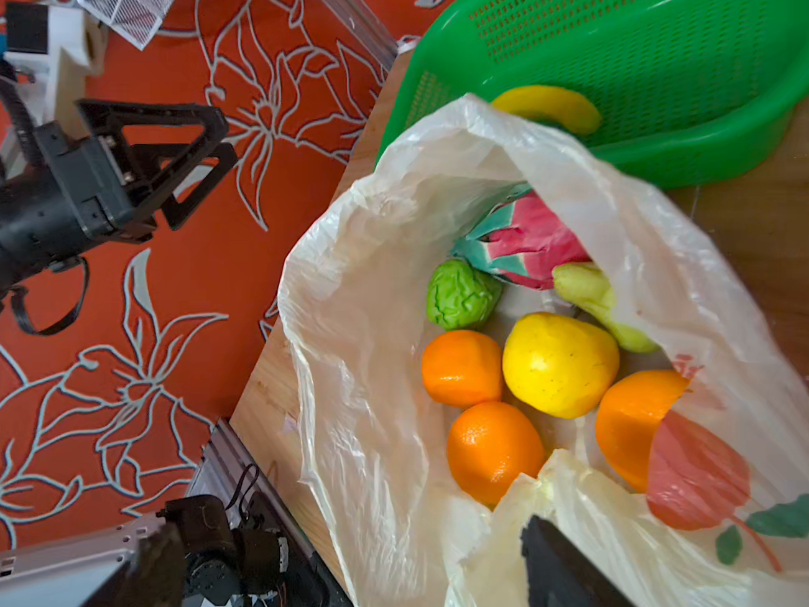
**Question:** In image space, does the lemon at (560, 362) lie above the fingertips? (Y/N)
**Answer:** Y

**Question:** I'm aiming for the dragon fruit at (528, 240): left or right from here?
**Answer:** right

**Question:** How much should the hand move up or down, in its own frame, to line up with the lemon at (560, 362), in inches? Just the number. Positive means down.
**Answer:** 3.0

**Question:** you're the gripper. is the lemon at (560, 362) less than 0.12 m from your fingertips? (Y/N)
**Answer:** N

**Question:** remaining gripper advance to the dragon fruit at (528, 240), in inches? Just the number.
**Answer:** 9.9

